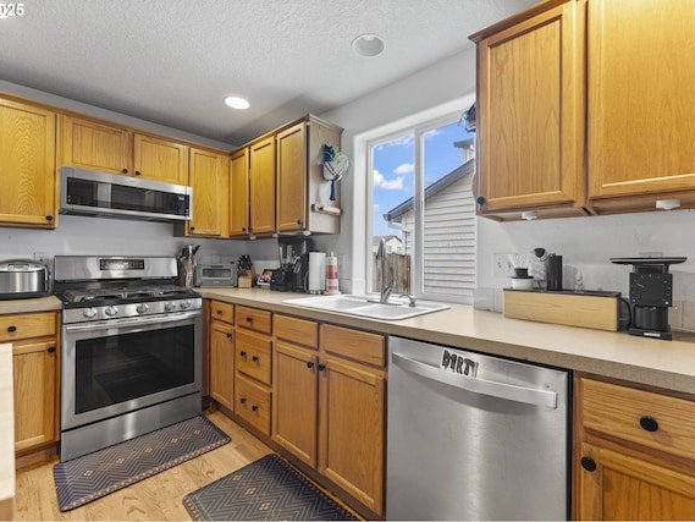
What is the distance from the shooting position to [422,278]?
2.24 meters

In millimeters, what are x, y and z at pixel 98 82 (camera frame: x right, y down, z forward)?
(-1682, -1209, 2387)

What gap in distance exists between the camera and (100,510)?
1.64 m

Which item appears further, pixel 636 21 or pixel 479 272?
pixel 479 272

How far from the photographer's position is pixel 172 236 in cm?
314

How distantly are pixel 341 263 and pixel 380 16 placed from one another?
1583 millimetres

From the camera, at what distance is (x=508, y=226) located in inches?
70.4

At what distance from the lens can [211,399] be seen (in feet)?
8.88

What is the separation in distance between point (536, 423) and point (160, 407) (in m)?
2.35

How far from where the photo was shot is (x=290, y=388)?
1917 mm

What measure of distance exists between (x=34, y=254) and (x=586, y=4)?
3.48m

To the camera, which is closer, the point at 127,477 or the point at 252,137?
the point at 127,477

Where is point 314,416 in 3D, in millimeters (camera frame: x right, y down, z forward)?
(-164, 791, 1754)

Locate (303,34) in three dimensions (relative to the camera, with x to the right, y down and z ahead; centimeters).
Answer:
(-23, -121, 185)

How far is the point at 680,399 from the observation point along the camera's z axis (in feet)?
2.65

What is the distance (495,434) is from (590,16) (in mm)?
1526

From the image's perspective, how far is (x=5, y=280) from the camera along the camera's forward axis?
2112mm

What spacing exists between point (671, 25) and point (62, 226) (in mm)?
3565

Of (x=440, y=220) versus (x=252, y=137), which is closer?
(x=440, y=220)

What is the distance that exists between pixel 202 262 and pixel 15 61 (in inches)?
71.0

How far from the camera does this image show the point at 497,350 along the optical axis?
111 cm

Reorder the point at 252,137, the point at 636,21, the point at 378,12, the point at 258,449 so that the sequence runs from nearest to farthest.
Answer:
the point at 636,21, the point at 378,12, the point at 258,449, the point at 252,137

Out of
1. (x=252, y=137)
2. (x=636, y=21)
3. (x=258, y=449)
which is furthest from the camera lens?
(x=252, y=137)
